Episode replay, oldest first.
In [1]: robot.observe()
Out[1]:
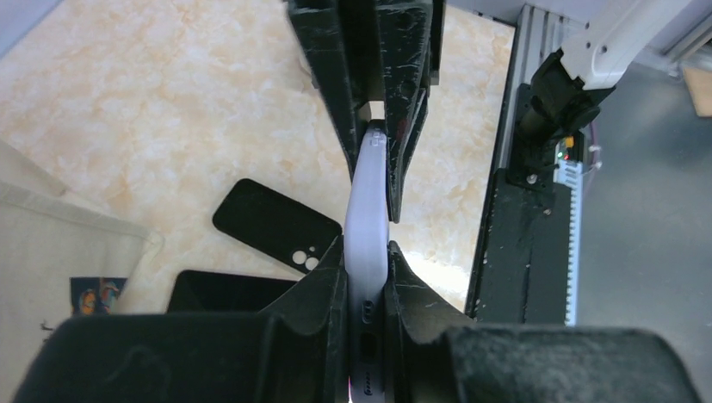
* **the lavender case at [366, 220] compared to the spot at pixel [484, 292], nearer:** The lavender case at [366, 220].
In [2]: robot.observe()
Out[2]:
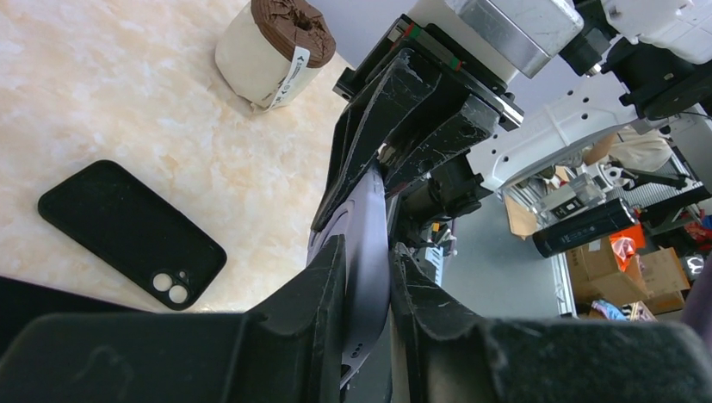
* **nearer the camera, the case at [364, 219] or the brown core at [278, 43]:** The case.
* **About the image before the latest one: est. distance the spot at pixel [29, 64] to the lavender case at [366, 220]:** 0.65 m.
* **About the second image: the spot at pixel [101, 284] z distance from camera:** 0.31 m.
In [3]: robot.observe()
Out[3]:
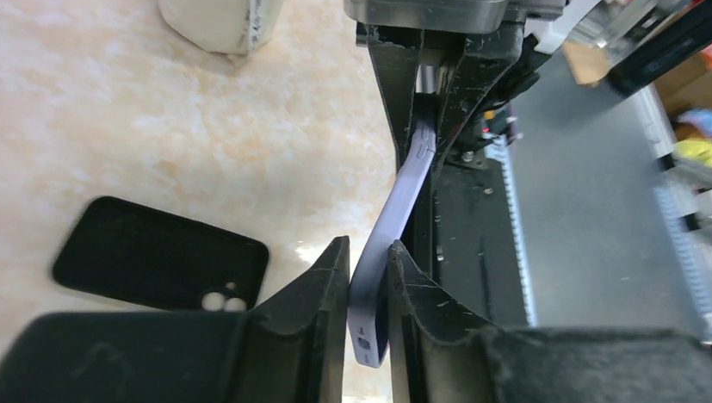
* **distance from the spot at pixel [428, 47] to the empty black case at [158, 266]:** 0.27 m.
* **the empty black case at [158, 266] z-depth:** 0.31 m.
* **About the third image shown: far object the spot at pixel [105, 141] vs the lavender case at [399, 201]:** The spot at pixel [105, 141].
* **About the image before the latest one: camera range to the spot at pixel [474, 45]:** 0.17 m.
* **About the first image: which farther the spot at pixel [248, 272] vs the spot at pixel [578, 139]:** The spot at pixel [578, 139].
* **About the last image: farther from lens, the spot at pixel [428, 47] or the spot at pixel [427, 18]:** The spot at pixel [428, 47].
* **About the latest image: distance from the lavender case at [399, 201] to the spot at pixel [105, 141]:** 0.30 m.
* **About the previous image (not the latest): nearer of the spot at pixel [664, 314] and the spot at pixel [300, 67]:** The spot at pixel [300, 67].
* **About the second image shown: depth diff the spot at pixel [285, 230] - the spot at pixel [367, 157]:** 0.26 m.
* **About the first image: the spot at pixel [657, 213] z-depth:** 0.54 m.
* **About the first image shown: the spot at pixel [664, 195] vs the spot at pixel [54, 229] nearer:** The spot at pixel [54, 229].
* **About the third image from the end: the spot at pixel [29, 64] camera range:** 0.53 m.
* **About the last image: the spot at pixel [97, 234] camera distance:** 0.30 m.
